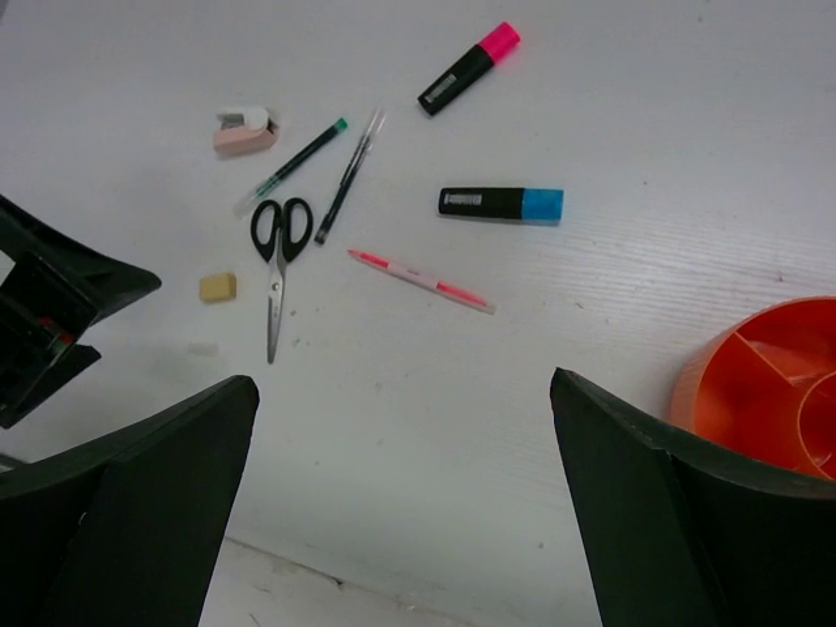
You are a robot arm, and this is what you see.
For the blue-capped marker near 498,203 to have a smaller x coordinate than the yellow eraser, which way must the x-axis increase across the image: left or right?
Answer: Left.
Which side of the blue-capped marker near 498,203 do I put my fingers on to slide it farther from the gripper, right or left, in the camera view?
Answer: Left.
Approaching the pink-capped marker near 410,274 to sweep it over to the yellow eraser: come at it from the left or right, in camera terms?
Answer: Right.
